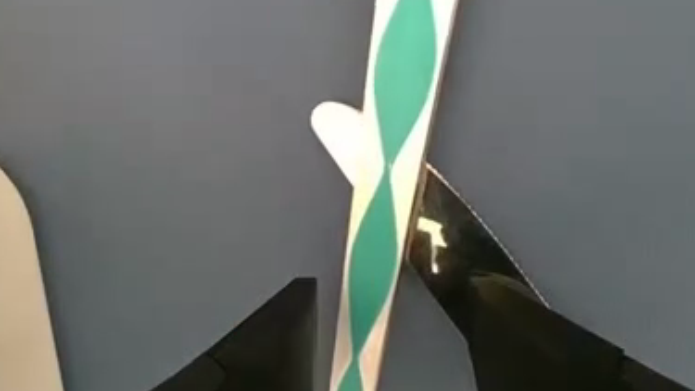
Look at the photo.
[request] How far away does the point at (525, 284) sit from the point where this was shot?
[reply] Looks like 10.8 cm.
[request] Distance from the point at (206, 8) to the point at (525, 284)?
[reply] Around 8.1 cm.
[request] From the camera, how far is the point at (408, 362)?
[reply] It's roughly 11.6 cm from the lens.
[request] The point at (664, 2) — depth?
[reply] Looks like 10.1 cm.
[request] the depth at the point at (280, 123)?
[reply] Estimated at 11.7 cm.
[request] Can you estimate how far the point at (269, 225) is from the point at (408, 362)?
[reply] Just about 3.8 cm.
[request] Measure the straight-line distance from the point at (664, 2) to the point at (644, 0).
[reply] Around 0.3 cm.
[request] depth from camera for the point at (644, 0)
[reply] About 10.1 cm from the camera.
